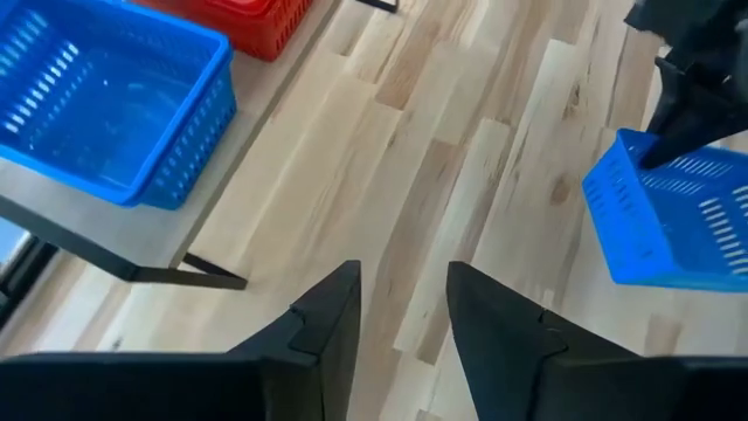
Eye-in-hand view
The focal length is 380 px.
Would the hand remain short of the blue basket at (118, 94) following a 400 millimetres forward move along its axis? no
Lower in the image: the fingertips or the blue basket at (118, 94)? the fingertips
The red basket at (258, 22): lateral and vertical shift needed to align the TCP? 86 millimetres to the left and 88 millimetres up
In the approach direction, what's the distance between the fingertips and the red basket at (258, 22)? roughly 170 millimetres
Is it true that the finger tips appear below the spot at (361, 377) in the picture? no
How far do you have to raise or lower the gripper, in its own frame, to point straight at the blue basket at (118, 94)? 44 millimetres up
